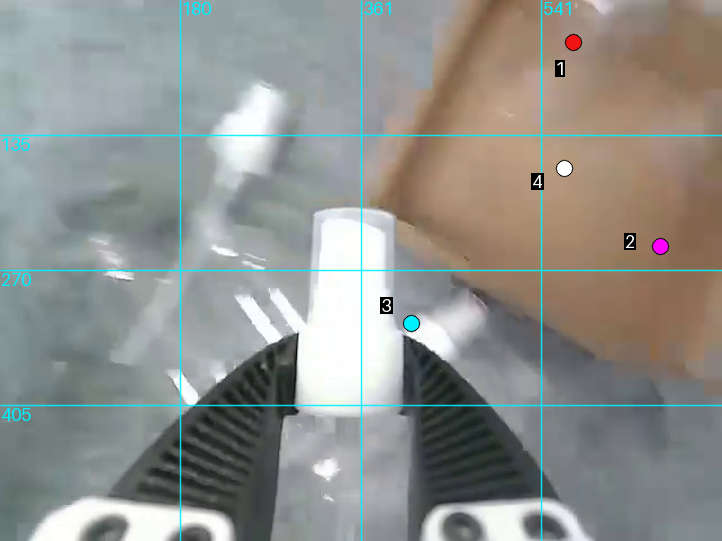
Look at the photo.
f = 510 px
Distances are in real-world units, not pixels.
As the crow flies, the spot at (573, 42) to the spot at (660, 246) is one hundred twenty-six millimetres.
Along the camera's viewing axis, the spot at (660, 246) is two hundred seventy-eight millimetres out.
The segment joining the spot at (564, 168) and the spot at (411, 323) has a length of one hundred twenty-four millimetres.
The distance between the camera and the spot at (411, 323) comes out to two hundred sixty-four millimetres.
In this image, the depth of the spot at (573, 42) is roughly two hundred ninety-two millimetres.
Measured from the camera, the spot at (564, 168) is two hundred eighty-five millimetres away.
